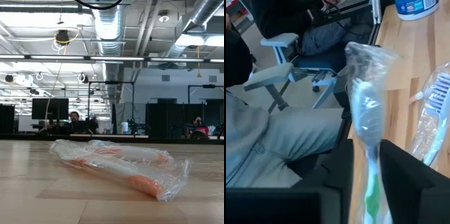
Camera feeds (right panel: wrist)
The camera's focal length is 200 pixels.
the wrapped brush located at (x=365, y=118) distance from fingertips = 1.8cm.
